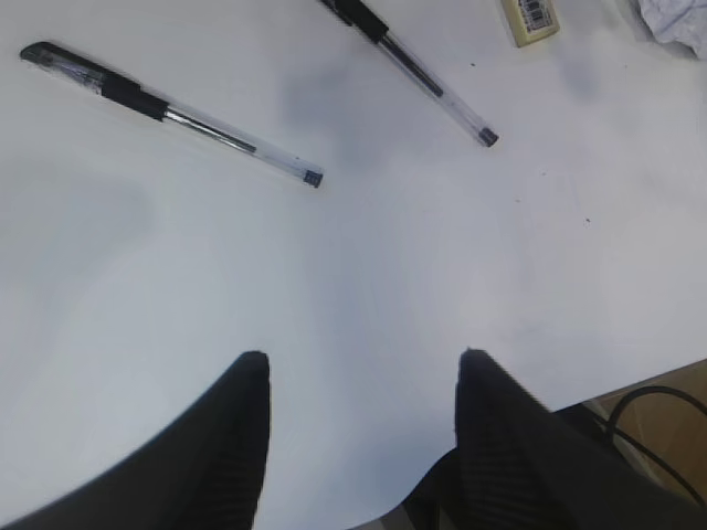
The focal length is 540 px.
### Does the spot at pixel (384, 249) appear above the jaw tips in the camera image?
Yes.

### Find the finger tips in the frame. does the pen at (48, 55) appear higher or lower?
In the frame, the pen at (48, 55) appears higher than the finger tips.

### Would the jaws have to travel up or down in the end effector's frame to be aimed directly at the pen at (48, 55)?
For pointing at the pen at (48, 55), the required vertical shift in the gripper's frame is up.

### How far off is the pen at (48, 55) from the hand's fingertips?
The gap between the jaw tips and the pen at (48, 55) is about 23.2 centimetres.

